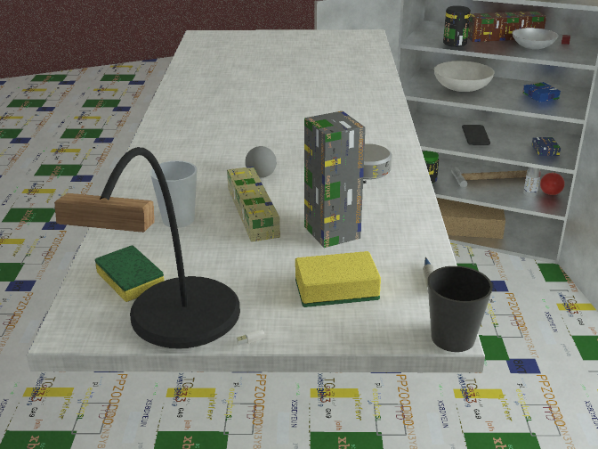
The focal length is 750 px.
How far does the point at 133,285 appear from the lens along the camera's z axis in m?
1.027

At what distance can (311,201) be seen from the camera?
3.781ft

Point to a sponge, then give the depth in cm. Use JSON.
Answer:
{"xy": [337, 279], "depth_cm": 101.2}

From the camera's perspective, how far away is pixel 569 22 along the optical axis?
2408 millimetres

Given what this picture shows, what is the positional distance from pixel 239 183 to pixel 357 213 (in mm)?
222

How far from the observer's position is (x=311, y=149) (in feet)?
3.635

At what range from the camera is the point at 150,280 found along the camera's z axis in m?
1.042

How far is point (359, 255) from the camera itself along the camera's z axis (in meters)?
1.064

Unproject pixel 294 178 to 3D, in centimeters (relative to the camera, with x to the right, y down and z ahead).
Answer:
(-0.7, -8.3, 135.3)

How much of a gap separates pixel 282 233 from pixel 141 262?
0.763 feet

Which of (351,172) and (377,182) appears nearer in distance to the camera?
(351,172)

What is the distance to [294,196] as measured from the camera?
4.249ft

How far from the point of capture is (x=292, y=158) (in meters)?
1.427

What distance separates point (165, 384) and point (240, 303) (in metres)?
1.077

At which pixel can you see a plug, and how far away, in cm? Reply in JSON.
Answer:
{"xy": [251, 337], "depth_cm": 95.0}

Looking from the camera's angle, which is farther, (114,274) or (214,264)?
(214,264)

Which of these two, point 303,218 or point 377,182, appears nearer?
point 303,218

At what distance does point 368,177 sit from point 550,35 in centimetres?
129.4

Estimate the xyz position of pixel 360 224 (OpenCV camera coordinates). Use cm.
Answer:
(9.6, 0.1, 116.0)

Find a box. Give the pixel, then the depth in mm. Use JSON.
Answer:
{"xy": [254, 204], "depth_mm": 1192}
